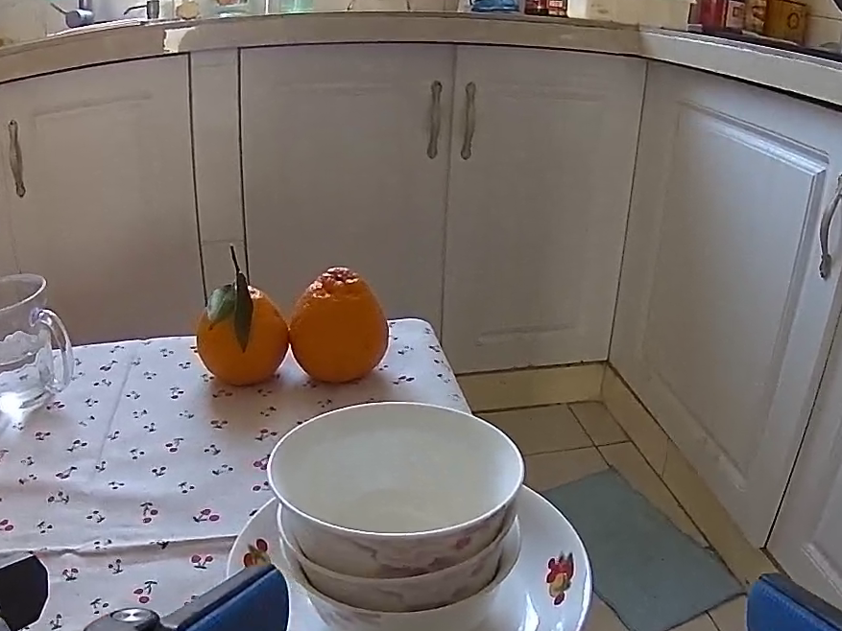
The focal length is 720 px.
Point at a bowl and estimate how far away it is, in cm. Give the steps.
Location: (387, 489)
Endpoints: (279, 500), (522, 478)
Span in pixels = √((522 - 279)² + (500 - 478)²) = 244 px
Actual span ≈ 10.6 cm
Depth = focal length × actual span / span in pixels = 720 × 10.6 / 244 = 31.3 cm
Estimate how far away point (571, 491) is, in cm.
136.7
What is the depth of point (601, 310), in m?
1.537
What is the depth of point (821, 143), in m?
0.842
